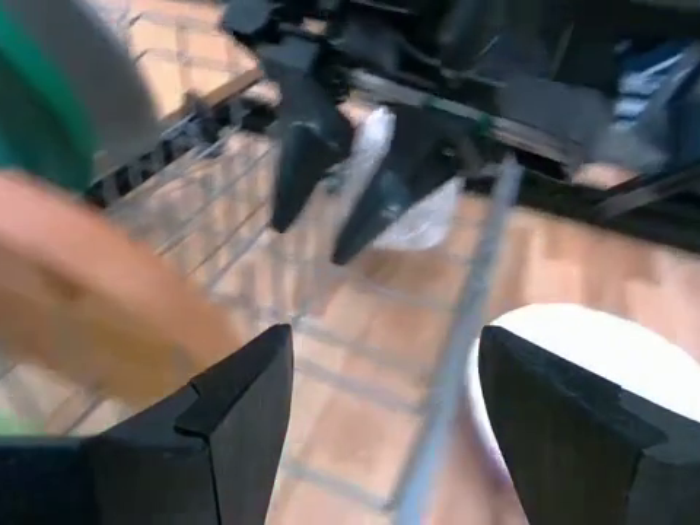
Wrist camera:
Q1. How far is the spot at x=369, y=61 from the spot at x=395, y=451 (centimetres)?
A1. Roughly 24.3 centimetres in a straight line.

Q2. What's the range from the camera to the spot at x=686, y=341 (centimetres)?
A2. 41.9 centimetres.

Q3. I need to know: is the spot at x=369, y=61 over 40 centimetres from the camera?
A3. No.

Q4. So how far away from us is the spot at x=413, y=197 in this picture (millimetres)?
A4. That's 213 millimetres.

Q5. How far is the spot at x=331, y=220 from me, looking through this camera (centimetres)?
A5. I'd estimate 50.8 centimetres.

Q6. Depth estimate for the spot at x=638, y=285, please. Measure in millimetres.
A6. I'd estimate 472 millimetres.

